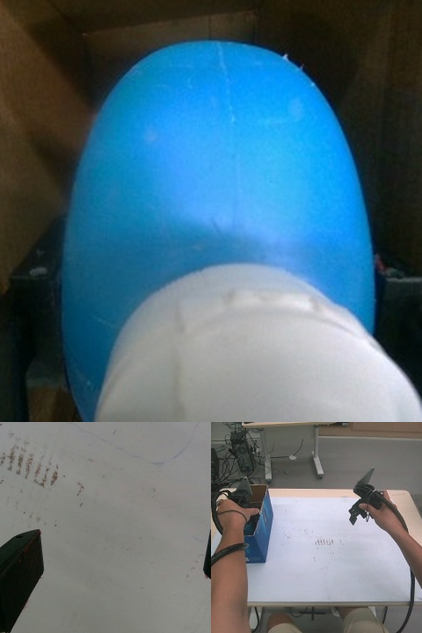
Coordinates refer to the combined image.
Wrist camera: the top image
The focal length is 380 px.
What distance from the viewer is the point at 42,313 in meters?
0.074

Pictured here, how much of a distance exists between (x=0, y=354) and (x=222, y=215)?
1.74 inches

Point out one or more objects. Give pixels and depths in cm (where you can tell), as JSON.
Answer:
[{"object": "blue bottle", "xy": [219, 176], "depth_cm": 7.1}, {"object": "white cap", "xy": [254, 350]}]

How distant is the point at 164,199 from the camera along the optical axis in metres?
0.070

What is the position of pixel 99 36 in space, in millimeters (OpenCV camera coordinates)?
(-64, -100, 211)

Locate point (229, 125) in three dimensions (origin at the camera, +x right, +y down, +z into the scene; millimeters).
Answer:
(3, -16, 72)

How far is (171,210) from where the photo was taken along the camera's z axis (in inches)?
2.75

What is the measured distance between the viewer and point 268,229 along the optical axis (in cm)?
7.2

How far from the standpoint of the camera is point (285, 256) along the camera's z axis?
0.073 meters

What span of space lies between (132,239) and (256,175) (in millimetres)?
26

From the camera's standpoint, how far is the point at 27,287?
0.238 ft

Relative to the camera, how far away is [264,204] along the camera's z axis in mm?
72

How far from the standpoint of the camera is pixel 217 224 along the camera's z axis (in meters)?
0.070
